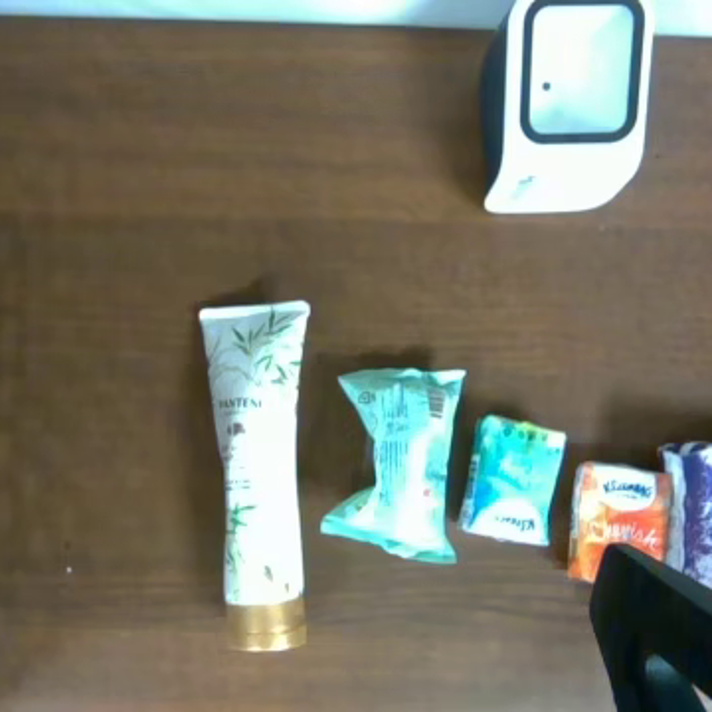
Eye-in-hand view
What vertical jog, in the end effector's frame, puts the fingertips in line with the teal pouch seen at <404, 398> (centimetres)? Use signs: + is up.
-12.7
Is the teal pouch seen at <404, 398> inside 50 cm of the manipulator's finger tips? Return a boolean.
true
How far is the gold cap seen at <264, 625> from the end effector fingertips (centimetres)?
30.9
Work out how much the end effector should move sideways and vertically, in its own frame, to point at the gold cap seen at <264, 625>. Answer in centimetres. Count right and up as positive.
[-1.0, -23.6]
